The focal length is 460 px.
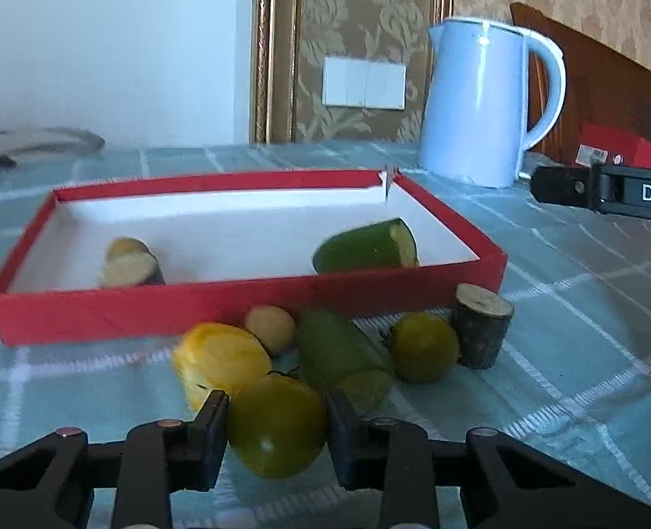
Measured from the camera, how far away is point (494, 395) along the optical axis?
0.219 metres

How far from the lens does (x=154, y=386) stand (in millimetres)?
202

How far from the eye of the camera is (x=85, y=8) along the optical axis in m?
0.622

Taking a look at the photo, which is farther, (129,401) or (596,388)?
(596,388)

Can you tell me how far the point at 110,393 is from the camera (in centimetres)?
19.3

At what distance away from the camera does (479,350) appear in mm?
232

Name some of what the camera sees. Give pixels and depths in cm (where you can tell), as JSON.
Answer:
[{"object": "green tomato", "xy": [278, 425], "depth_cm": 12.6}, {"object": "red tray", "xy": [219, 299], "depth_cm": 23.2}, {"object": "small round brown fruit", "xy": [124, 247]}]

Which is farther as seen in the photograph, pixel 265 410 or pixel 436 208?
pixel 436 208

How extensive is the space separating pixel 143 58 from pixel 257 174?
1.592 feet

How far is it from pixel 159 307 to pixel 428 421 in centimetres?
14.4

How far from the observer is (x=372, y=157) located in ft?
2.206

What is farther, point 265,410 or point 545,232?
point 545,232

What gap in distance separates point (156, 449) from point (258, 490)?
0.089 meters

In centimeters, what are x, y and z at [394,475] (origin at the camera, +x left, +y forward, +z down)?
(-1.3, 7.8, 3.8)

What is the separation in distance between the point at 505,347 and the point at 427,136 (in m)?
0.447

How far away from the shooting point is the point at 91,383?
0.196 meters

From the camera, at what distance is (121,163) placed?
54.8cm

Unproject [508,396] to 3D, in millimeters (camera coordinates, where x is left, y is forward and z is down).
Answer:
(-97, 219, 67)
